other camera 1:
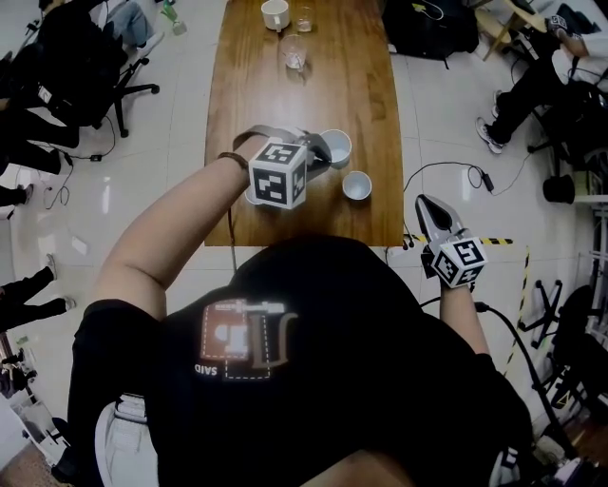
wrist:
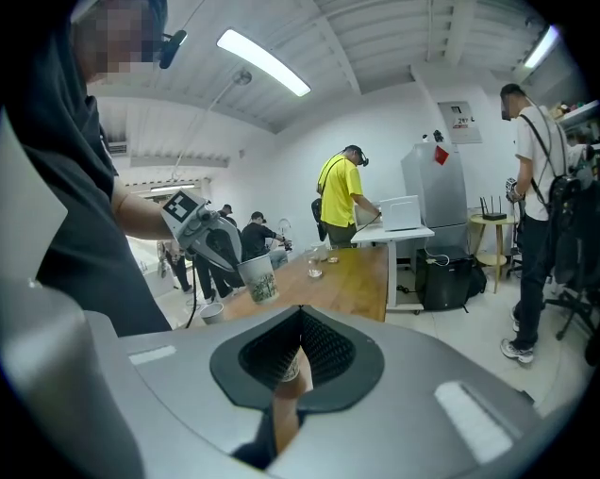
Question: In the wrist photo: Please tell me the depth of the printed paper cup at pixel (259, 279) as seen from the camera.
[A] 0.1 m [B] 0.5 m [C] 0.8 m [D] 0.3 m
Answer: D

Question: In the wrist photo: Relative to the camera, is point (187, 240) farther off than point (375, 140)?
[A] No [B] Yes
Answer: A

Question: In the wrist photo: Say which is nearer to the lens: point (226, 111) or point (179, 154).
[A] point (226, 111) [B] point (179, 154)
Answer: A

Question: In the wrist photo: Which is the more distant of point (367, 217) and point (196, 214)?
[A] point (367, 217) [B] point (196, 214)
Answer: A

